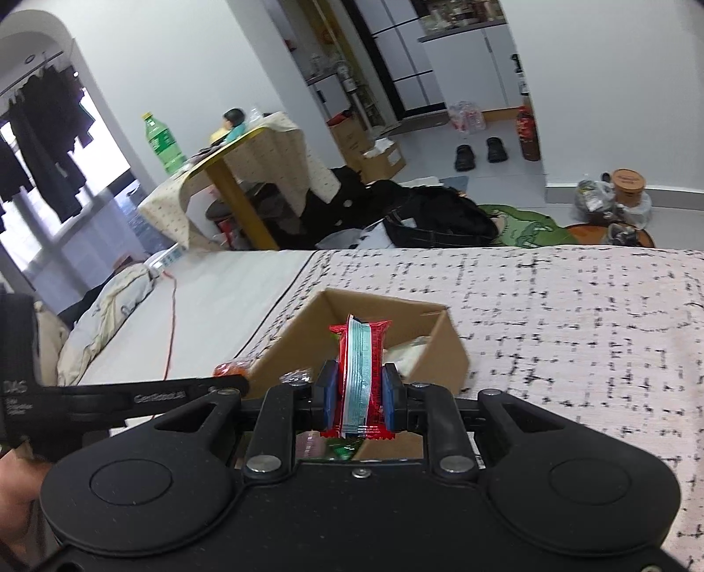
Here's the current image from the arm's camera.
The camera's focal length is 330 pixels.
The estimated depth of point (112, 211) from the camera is 2182 mm.
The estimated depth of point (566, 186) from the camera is 1068 mm.
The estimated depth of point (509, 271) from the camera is 375 mm.
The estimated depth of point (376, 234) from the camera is 1191 mm.
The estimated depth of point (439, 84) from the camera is 2075 mm.
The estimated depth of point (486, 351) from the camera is 320 mm.
